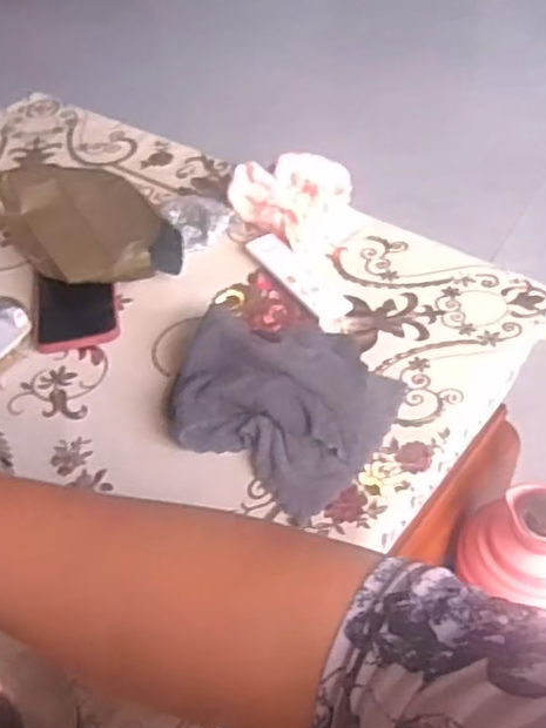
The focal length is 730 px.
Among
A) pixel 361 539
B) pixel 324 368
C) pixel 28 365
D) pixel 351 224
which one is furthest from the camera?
pixel 351 224

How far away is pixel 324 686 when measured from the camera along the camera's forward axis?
276 millimetres

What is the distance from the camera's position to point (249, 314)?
713 millimetres

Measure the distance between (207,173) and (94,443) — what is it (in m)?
0.41

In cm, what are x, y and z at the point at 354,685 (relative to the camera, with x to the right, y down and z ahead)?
(3.1, 12.3, 26.8)

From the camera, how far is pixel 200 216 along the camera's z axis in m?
0.80

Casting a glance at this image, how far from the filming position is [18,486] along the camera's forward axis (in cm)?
31.5

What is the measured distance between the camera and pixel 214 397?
60.2 centimetres

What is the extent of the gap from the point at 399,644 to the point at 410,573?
0.04 metres

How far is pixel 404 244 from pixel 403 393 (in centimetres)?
20.9

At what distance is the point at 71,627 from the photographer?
0.29m

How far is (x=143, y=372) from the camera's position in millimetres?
667

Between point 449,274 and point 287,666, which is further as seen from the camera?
point 449,274

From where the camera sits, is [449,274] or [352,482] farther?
[449,274]

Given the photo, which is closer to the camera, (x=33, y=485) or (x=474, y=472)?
(x=33, y=485)

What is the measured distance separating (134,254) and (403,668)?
0.53 meters

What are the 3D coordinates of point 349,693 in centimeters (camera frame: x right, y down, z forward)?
(2.9, 12.6, 26.8)

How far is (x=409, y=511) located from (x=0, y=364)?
396mm

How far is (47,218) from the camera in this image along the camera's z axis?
74.3 centimetres

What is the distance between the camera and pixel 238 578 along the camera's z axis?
293mm

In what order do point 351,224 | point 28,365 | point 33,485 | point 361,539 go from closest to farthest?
point 33,485, point 361,539, point 28,365, point 351,224

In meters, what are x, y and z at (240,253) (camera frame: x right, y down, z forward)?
(-0.034, -0.114, 0.769)

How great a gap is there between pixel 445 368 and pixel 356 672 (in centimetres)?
41.1
